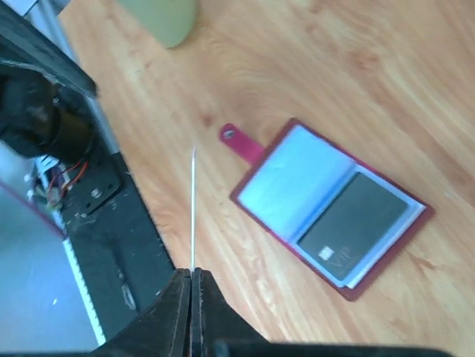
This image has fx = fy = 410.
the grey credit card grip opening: 0.051 m
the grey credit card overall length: 0.085 m
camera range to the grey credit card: 0.356 m
